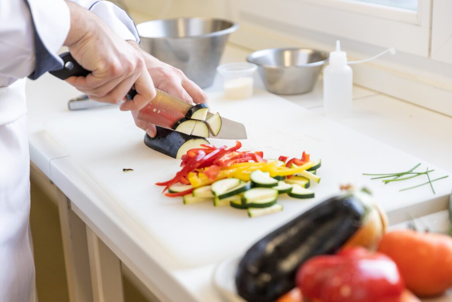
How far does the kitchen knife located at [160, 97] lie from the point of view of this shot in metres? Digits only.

1.50

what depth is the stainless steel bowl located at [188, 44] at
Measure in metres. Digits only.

1.83

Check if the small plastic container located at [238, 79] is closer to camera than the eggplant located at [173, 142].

no

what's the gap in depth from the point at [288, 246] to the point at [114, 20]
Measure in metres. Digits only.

0.59

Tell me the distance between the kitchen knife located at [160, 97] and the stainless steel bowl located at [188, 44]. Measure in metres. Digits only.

0.36

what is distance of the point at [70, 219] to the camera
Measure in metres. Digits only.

1.58

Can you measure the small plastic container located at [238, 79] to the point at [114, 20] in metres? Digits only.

0.32

